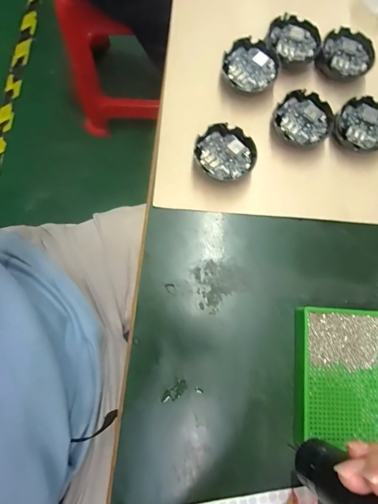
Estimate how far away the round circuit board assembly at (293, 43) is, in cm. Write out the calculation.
Opposite edges: (266, 40), (321, 40)
True size ≈ 7.1 cm
Size in the image = 321 - 266 = 55 px
Focal length ≈ 310 px
Distance from the camera = focal length · true size / size in the image = 310 · 7.1 / 55 = 40.0 cm
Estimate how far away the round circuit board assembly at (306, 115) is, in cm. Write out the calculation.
Opposite edges: (271, 118), (333, 118)
True size ≈ 7.7 cm
Size in the image = 333 - 271 = 62 px
Distance from the camera = focal length · true size / size in the image = 310 · 7.7 / 62 = 38.5 cm
